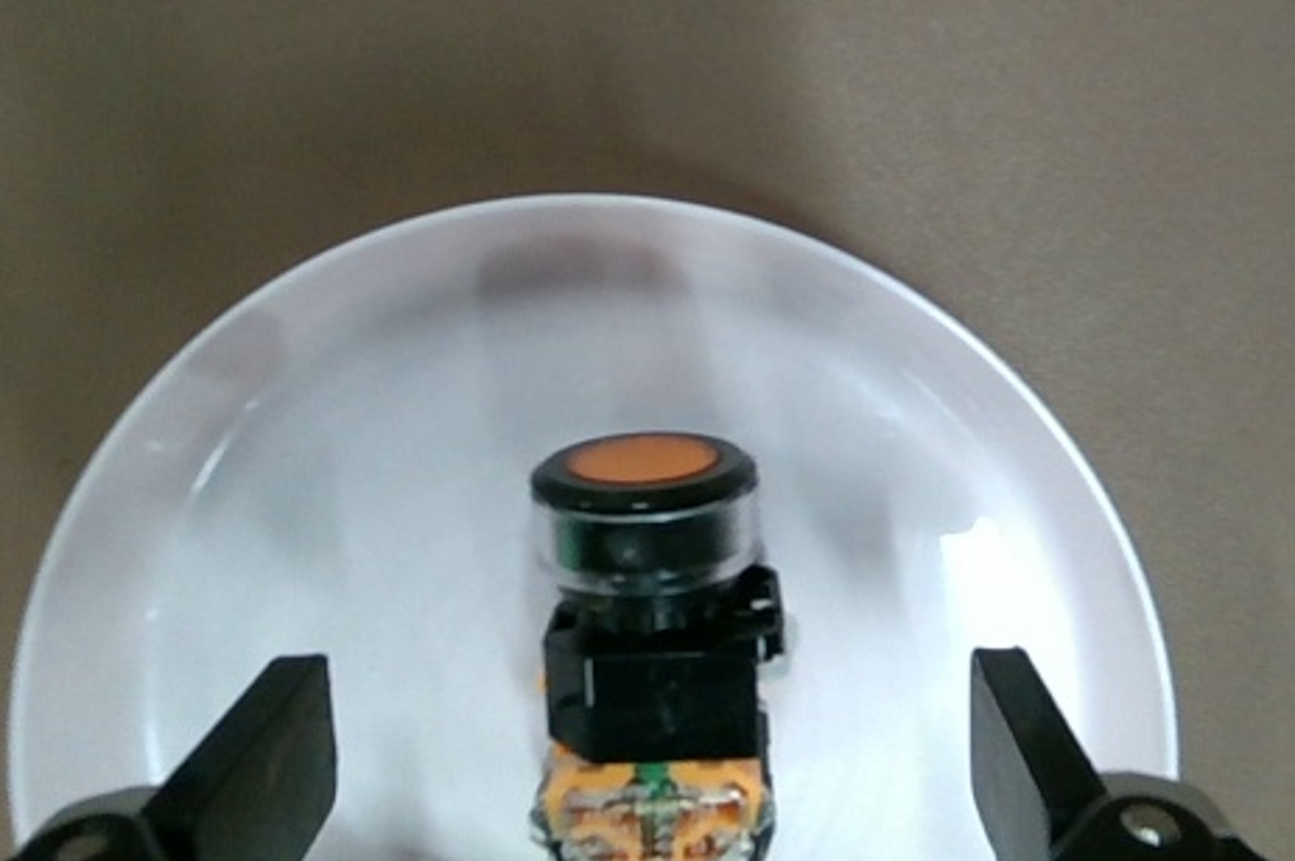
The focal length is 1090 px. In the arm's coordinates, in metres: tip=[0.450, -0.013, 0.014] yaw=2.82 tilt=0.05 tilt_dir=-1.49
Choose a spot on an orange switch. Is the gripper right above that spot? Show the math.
Orange switch: at (641, 677)
Spot straight below the gripper: (651, 669)
Error right in the picture ~ -0.001 m
Error up in the picture ~ 0.003 m
Picture right, in the arm's axes = (cos(yaw), sin(yaw)) = (cos(2.82), sin(2.82)) = (-0.949, 0.316)
Picture up, in the arm's axes = (-sin(yaw), cos(yaw)) = (-0.316, -0.949)
Move = error right * picture right + error up * picture up = -0.001 * (-0.949, 0.316) + 0.003 * (-0.316, -0.949) = (0.000, -0.003) m
Goal = tip + move = (0.450, -0.013) + (0.000, -0.003) = (0.450, -0.016) m
Length of the move = sqrt(0.000**2 + (-0.003)**2) = 0.003 m
Lined up (within 0.02 m)? 0.003 < 0.02, so yes
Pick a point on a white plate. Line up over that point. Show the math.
White plate: at (241, 471)
Spot straight below the gripper: (651, 669)
Error right in the picture ~ -0.069 m
Error up in the picture ~ 0.028 m
Picture right, in the arm's axes = (cos(yaw), sin(yaw)) = (cos(2.82), sin(2.82)) = (-0.949, 0.316)
Picture up, in the arm's axes = (-sin(yaw), cos(yaw)) = (-0.316, -0.949)
Move = error right * picture right + error up * picture up = -0.069 * (-0.949, 0.316) + 0.028 * (-0.316, -0.949) = (0.057, -0.048) m
Goal = tip + move = (0.450, -0.013) + (0.057, -0.048) = (0.507, -0.061) m
Length of the move = sqrt(0.057**2 + (-0.048)**2) = 0.075 m
Lined up to begin with (within 0.02 m)? 0.075 >= 0.02, so no
